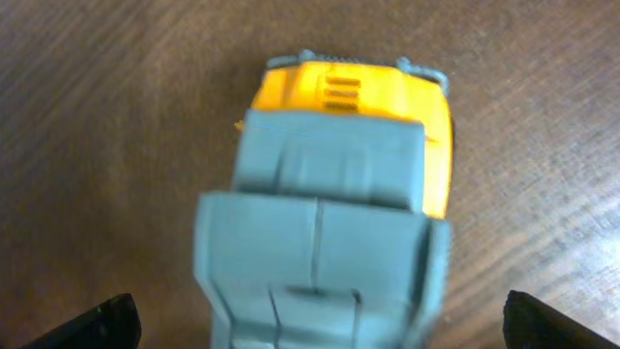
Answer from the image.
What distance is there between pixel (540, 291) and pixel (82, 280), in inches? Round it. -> Somewhere around 8 in.
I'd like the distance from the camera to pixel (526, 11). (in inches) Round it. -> 5 in from the camera.
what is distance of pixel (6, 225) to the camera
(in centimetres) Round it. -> Close to 17 cm.
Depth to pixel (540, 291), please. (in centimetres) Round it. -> Approximately 13 cm.
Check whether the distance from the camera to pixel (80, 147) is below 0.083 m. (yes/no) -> No
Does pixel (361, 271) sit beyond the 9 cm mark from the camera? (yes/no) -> No
